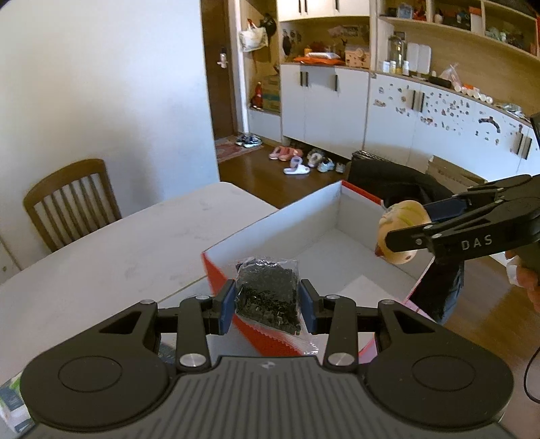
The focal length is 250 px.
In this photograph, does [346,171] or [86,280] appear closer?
[86,280]

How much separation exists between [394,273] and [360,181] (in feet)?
1.219

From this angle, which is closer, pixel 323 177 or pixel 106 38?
pixel 106 38

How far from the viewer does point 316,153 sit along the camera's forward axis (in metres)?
2.352

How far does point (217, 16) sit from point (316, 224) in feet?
9.950

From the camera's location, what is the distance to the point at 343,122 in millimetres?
1934

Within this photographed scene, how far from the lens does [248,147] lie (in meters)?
2.803

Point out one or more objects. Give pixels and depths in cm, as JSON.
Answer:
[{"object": "counter", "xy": [118, 257], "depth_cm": 45.2}]

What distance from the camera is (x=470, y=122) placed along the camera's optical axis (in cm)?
110.4

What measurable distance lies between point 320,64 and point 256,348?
7.122 feet

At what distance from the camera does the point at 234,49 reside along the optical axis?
2416mm

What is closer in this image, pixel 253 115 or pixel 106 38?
pixel 106 38

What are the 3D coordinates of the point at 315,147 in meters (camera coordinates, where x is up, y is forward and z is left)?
(0.776, 2.418, -0.475)

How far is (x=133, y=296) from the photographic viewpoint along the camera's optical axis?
378 mm

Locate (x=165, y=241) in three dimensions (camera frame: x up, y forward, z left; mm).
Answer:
(-34, 485, 208)

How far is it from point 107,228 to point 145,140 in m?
0.708

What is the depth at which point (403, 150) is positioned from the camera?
1.615 m

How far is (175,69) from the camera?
973 mm
